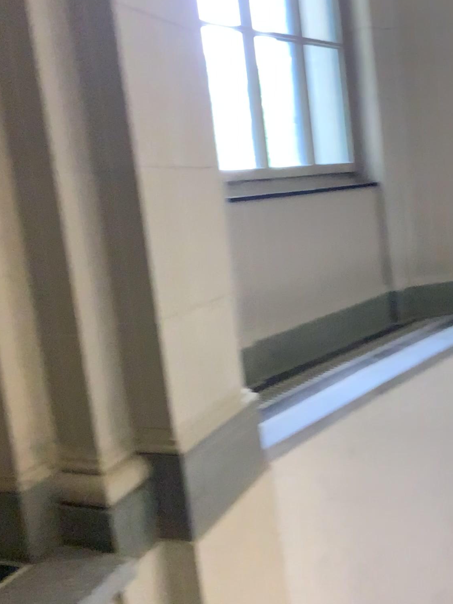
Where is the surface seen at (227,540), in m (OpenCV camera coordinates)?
(0.00, 0.89, 2.42)

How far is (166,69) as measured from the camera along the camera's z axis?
2285mm

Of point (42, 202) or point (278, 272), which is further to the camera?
point (278, 272)

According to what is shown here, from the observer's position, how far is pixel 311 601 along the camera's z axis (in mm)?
3087

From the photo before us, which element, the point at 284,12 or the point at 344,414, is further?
the point at 284,12

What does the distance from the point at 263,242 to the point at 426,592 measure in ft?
7.90

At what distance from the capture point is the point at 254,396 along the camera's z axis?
294cm

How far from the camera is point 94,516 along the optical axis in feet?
6.79

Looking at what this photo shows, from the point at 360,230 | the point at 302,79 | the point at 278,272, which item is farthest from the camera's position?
the point at 360,230

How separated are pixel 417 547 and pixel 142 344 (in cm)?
267

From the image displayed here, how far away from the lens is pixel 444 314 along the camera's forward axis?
4.95 m

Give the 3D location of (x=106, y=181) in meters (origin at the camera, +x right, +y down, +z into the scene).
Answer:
(-0.40, -0.40, 2.13)

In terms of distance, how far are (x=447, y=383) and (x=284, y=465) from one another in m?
1.79

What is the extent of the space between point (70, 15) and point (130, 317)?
1.00 metres

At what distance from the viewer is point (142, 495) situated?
221 centimetres

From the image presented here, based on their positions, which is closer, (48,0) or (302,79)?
(48,0)

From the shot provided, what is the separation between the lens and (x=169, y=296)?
7.37ft

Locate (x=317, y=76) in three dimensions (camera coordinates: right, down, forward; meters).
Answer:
(0.65, -1.62, 4.59)

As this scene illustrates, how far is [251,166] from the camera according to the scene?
4026 mm

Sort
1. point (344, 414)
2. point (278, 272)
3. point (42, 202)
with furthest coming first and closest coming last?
point (278, 272) > point (344, 414) > point (42, 202)

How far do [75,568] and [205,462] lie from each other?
1.84 feet

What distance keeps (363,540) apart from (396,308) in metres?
1.96

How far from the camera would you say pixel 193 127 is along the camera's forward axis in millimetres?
2431
